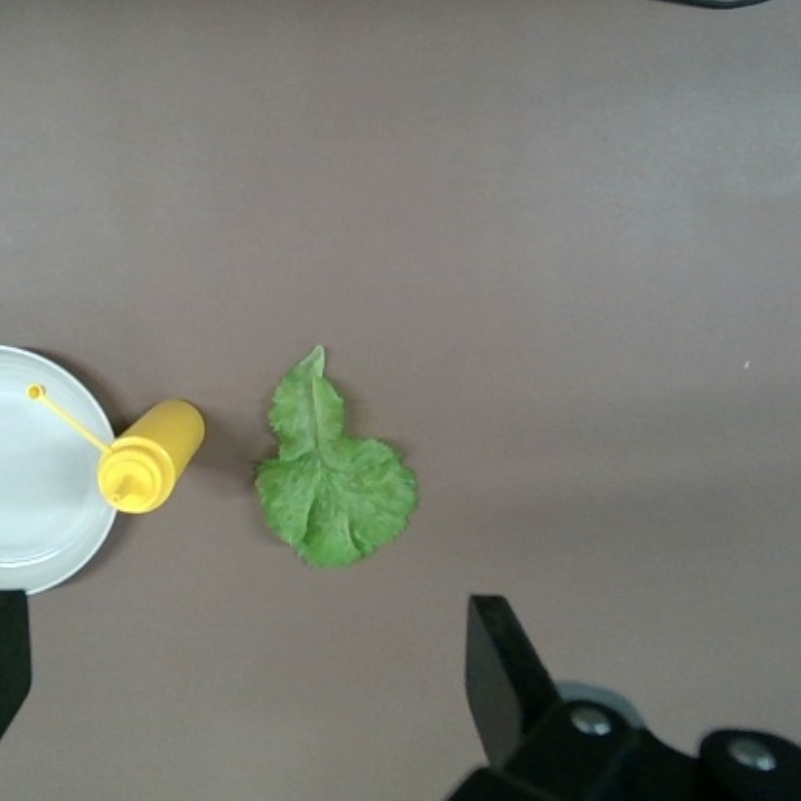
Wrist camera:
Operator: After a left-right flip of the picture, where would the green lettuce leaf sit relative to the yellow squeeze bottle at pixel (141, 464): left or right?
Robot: Left
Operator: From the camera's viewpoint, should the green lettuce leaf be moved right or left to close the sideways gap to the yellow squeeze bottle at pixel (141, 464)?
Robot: Left
